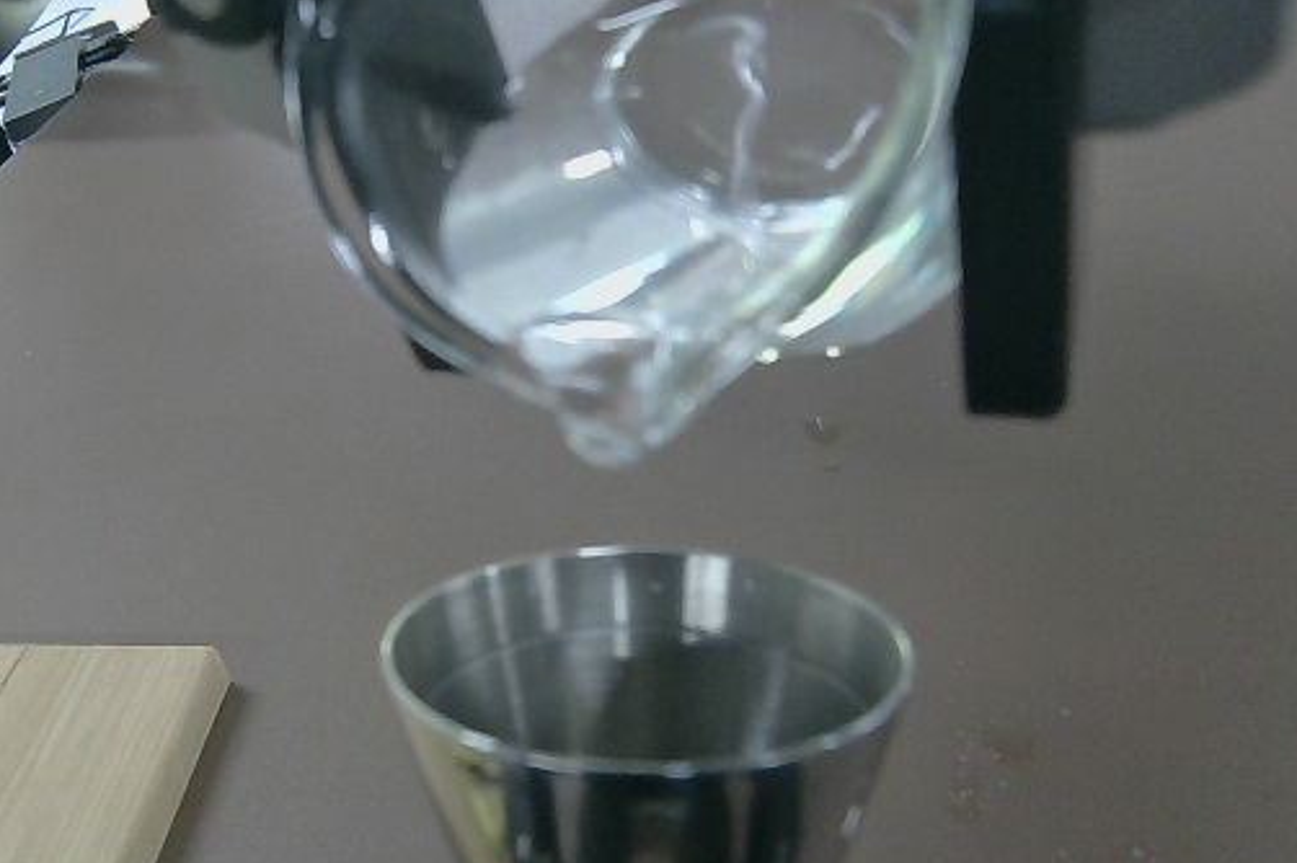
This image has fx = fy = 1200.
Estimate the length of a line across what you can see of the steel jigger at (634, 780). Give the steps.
True span ≈ 3.7 cm
Edge pixels: (430, 780), (877, 780)
Span in pixels = 877 − 430 = 447 px
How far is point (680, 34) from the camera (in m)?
0.103
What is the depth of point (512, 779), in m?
0.089
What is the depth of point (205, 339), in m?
0.540
